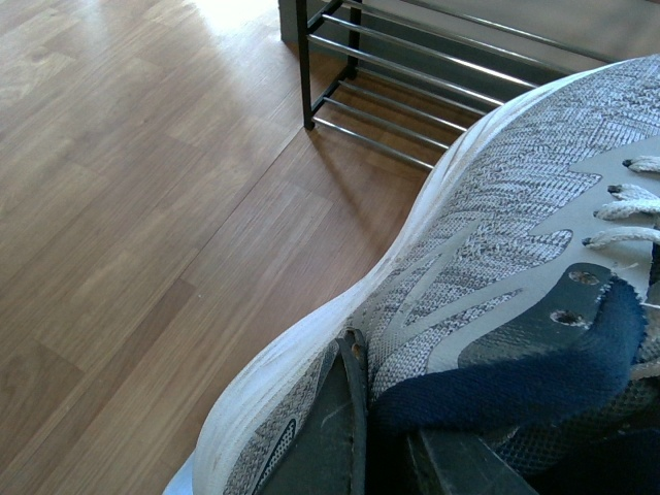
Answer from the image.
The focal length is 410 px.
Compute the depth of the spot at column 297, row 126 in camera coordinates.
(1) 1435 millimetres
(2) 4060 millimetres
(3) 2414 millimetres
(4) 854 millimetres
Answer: 4
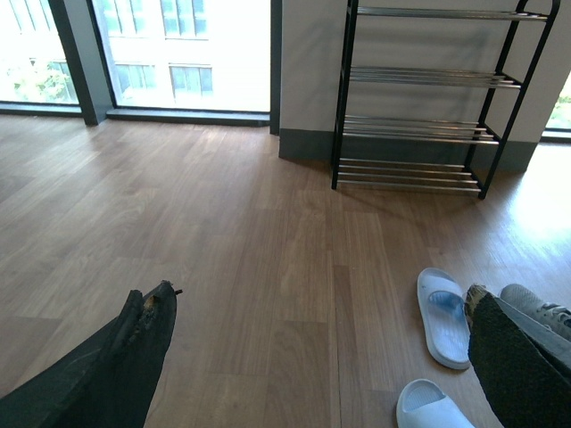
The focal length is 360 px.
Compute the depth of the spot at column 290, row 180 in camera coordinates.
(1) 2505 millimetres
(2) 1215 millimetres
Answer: 2
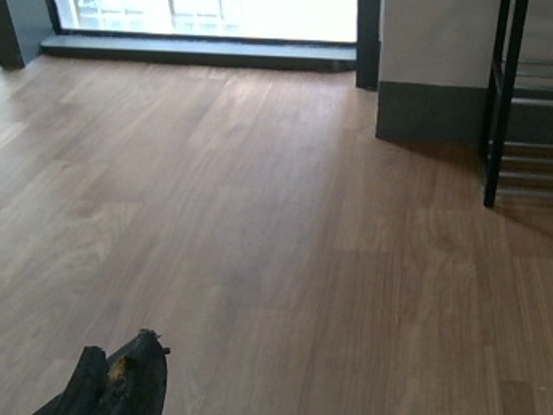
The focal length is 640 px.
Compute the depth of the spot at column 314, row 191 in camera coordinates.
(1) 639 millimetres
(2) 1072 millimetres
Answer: 2
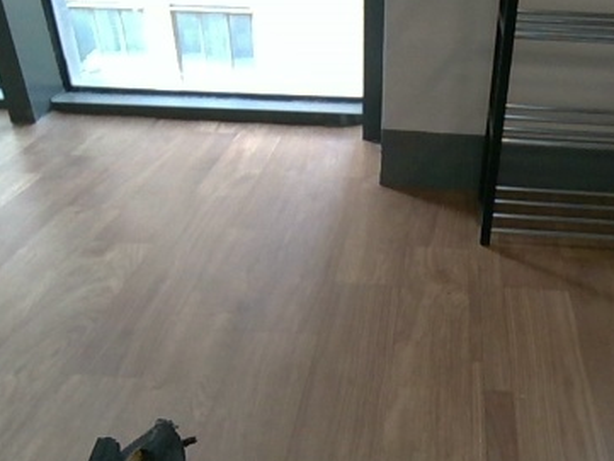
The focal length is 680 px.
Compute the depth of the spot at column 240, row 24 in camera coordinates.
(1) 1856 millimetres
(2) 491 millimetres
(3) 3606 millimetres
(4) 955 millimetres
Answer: 1
